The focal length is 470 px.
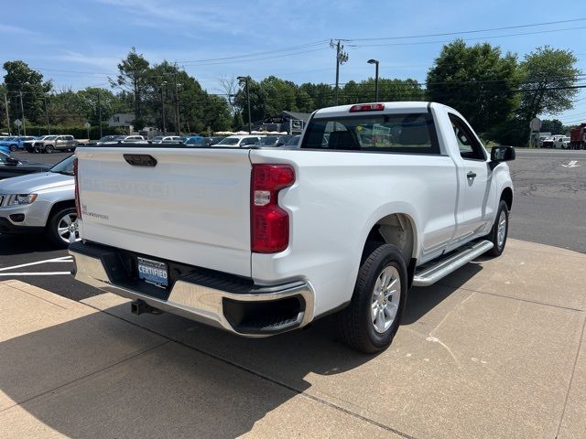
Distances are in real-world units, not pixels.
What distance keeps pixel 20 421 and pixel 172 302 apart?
1.14 m

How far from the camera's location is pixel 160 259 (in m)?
3.16

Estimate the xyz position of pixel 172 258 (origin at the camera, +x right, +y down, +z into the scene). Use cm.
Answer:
(-79, 25, 306)

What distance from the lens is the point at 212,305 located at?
2.70m

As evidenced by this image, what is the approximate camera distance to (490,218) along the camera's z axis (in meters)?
5.76

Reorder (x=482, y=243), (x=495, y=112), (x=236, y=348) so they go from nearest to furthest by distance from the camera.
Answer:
1. (x=236, y=348)
2. (x=482, y=243)
3. (x=495, y=112)

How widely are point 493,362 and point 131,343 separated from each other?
288cm

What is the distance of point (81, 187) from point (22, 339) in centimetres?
145

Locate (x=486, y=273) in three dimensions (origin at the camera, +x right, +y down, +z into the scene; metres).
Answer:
(2.43, 0.67, 5.89)

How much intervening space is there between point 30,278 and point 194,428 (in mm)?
4056

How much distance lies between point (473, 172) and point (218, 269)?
334 cm

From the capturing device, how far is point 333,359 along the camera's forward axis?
3.58m

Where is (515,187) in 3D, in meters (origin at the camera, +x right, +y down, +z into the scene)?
(7.75, -1.10, 16.28)

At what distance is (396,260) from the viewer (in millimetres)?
3592

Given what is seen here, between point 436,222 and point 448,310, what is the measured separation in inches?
37.7

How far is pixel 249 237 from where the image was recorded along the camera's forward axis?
104 inches

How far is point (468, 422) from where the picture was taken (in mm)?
2793

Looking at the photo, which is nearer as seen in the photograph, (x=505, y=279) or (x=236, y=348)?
(x=236, y=348)

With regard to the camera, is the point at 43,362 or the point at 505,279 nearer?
the point at 43,362

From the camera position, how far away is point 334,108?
5355 mm

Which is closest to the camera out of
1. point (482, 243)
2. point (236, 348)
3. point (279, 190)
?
point (279, 190)

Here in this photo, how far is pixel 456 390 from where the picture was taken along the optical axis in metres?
3.13
